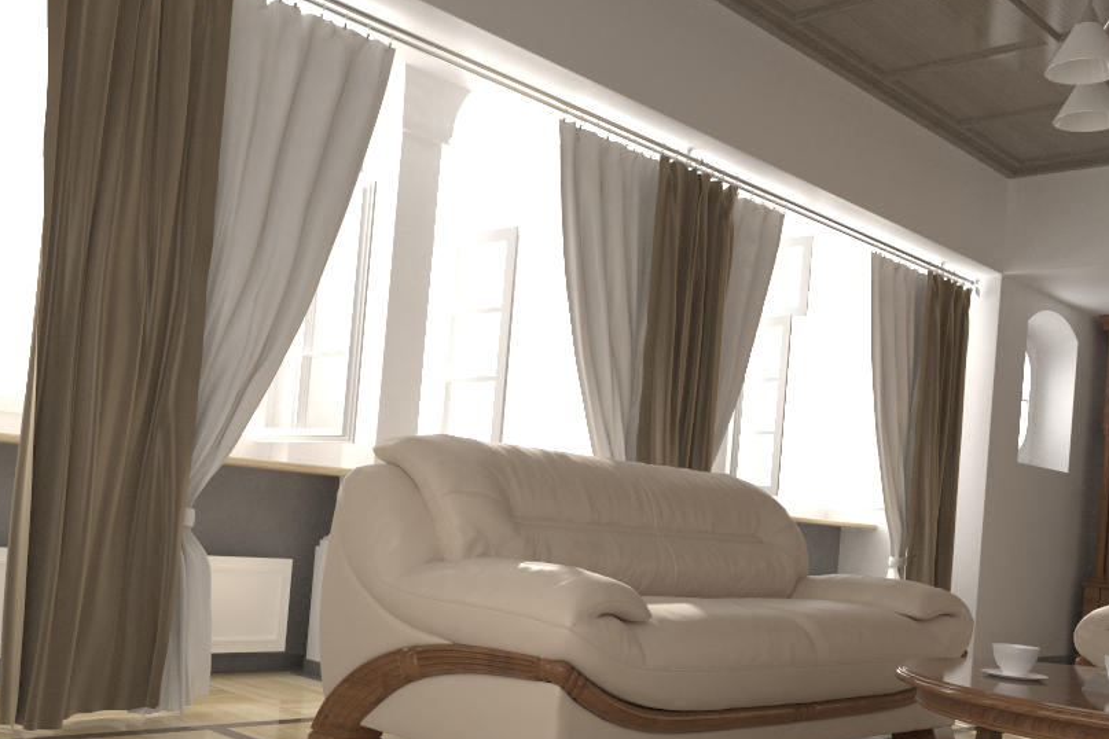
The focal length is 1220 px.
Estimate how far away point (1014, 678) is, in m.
2.904
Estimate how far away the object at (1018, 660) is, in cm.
291.5
